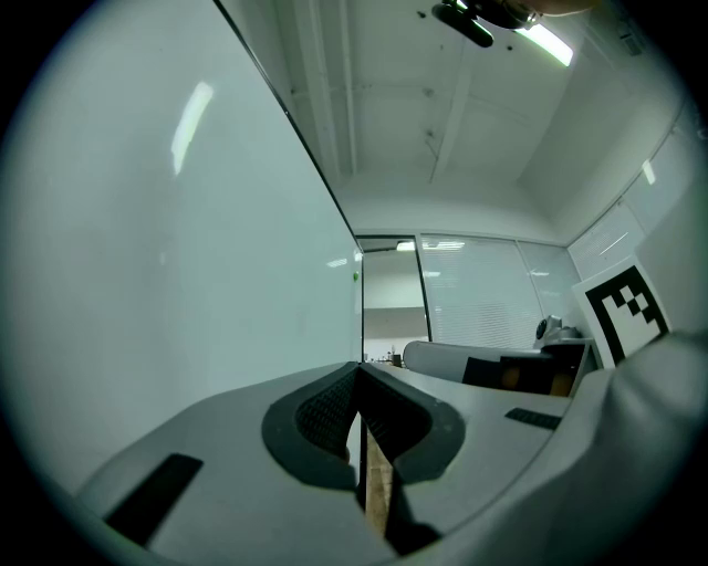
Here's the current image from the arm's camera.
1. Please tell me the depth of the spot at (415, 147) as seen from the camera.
Estimated at 174.0 cm.
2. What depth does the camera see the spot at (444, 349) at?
Somewhere near 10.8 cm.
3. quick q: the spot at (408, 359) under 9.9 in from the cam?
yes
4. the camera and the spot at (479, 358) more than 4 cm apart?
yes
